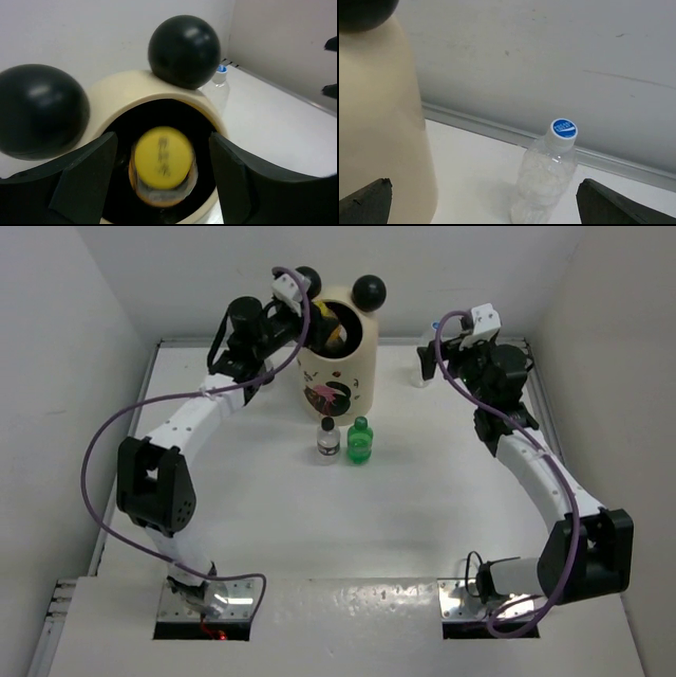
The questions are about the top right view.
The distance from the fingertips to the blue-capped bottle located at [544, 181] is 22.5 centimetres.
